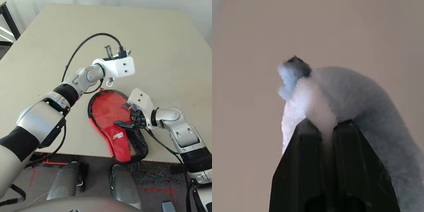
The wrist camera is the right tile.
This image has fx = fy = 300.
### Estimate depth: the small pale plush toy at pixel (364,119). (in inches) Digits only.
4.9

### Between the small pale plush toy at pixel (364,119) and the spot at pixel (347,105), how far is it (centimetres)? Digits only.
0.9

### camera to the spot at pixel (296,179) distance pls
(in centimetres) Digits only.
8.7

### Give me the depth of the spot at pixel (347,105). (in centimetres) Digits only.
12.5

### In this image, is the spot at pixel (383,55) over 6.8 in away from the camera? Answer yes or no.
Yes.

